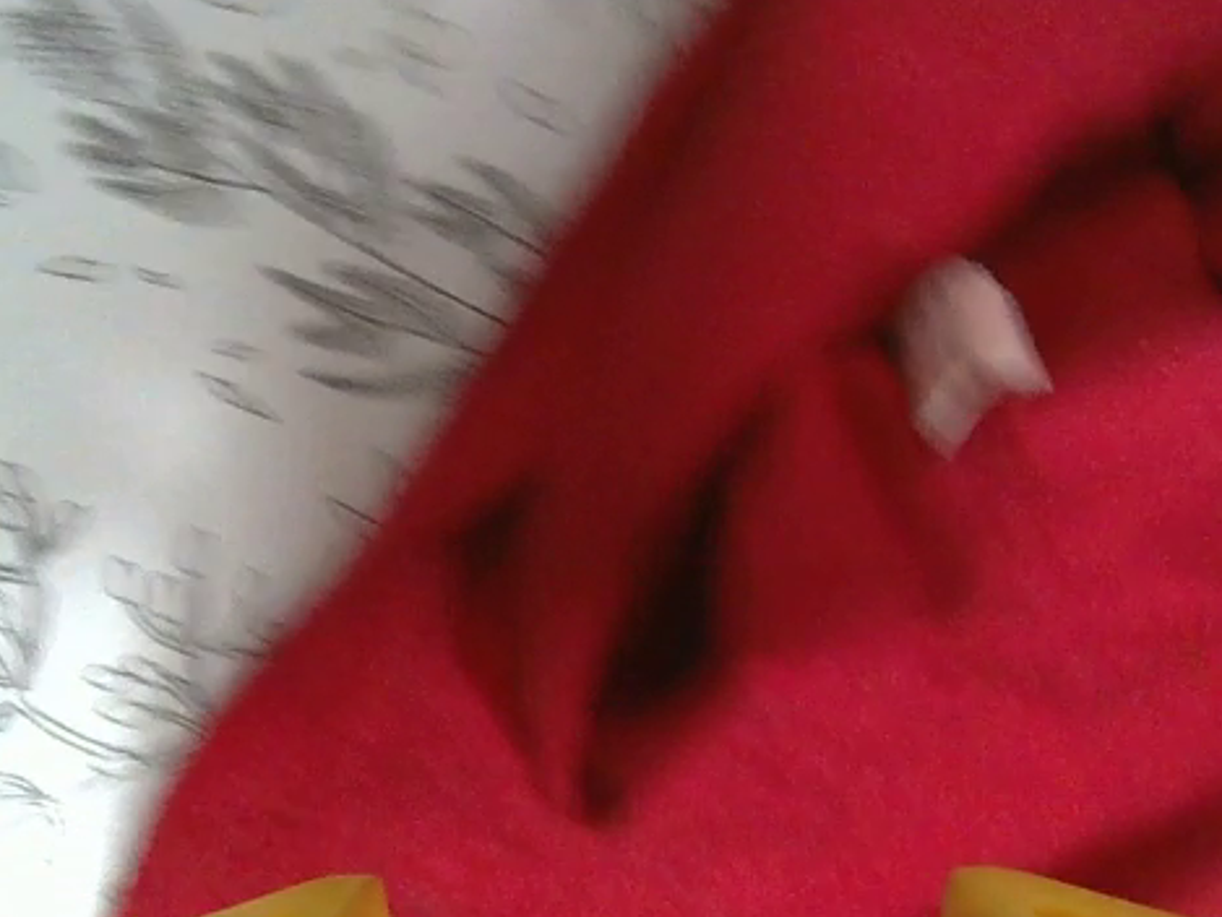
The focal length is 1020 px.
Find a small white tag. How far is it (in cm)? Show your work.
Position in the image: (965, 342)
Edges: (913, 285), (991, 403)
Span in the image = sqrt((991 - 913)**2 + (403 - 285)**2) = 141 px
Physical span ~ 1.9 cm
Distance from the camera = focal length * physical span / span in the image = 1020 * 1.9 / 141 = 13.7 cm
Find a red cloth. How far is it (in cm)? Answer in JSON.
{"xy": [686, 668], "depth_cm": 14.6}
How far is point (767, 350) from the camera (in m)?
0.132
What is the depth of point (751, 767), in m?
0.155
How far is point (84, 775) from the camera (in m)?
0.133
